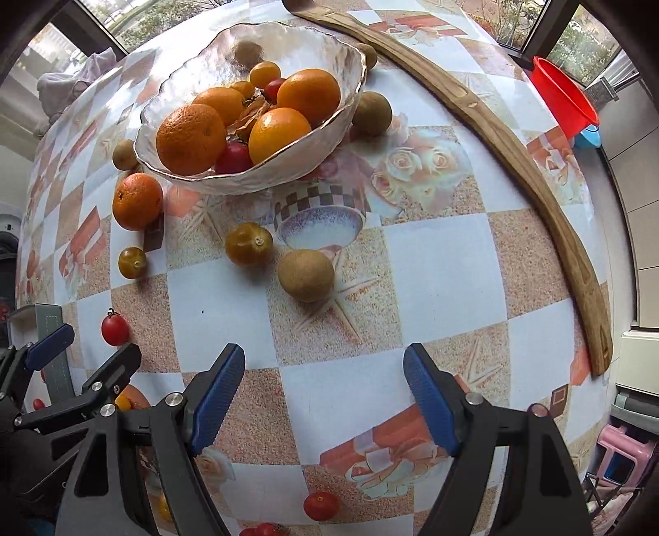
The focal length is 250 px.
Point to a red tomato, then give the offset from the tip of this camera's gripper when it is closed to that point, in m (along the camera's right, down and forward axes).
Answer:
(115,328), offset (-0.139, -0.005, -0.004)

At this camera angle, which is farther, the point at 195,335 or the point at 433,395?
the point at 195,335

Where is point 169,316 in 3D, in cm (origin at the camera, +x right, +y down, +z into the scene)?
(-9.5, 2.2, 13.6)

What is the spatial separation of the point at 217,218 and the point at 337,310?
0.09 meters

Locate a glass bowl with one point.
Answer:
[351,83]

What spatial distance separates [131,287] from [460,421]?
199 mm

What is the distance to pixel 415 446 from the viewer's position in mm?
115

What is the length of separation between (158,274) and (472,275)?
18.8 cm

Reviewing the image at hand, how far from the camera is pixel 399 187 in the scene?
12.8 centimetres

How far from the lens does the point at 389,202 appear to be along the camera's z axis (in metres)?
0.13

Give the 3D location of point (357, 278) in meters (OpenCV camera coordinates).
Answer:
(0.017, -0.002, 0.127)

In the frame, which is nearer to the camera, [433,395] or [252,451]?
[433,395]

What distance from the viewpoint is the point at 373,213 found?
5.06 inches

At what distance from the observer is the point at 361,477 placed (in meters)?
0.12

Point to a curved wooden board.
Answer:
(504, 143)

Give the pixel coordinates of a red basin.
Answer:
(563,97)

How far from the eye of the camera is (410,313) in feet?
0.40

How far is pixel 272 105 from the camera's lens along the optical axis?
119 millimetres

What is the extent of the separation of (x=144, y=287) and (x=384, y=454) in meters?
0.18

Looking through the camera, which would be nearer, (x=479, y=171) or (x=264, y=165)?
(x=264, y=165)

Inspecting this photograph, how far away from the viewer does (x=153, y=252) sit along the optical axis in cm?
14.1
